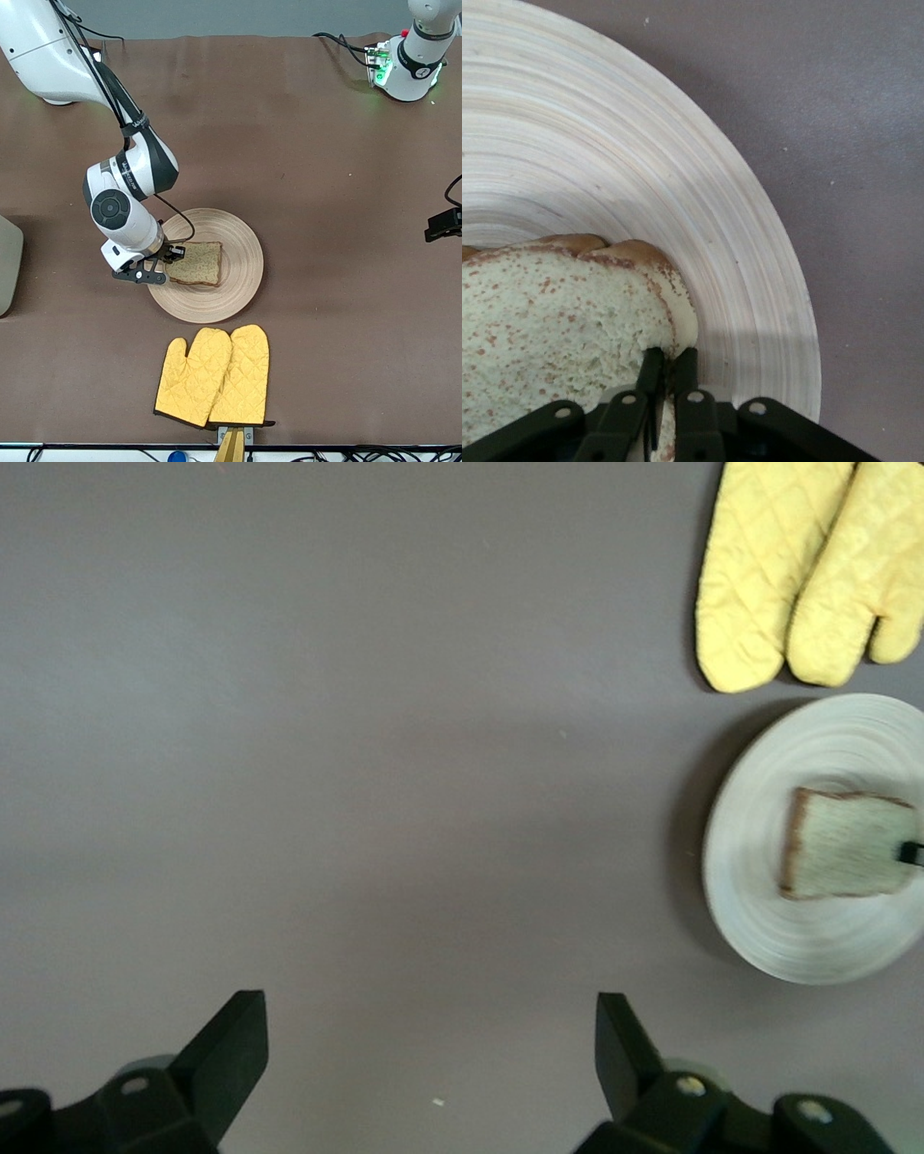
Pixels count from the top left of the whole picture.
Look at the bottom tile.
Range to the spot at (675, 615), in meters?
0.523 m

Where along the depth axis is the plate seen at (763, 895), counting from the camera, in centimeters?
57.5 cm

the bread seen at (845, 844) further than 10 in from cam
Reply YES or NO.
YES

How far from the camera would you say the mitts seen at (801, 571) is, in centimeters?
52.3 cm

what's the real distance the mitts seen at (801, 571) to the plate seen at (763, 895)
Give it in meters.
0.318 m

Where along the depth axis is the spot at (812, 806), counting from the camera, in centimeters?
54.0 cm

